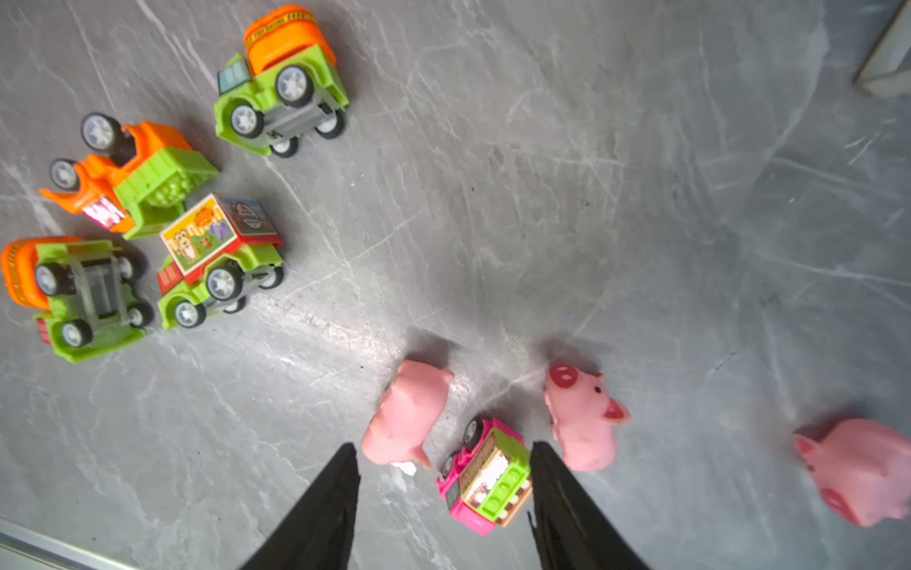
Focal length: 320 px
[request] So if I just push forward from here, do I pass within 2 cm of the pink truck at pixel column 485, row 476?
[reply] no
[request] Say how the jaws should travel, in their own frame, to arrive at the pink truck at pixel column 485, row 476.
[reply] 1.7 cm right, then 4.5 cm down, then 2.6 cm forward
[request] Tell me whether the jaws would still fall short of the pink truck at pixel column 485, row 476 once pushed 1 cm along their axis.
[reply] yes
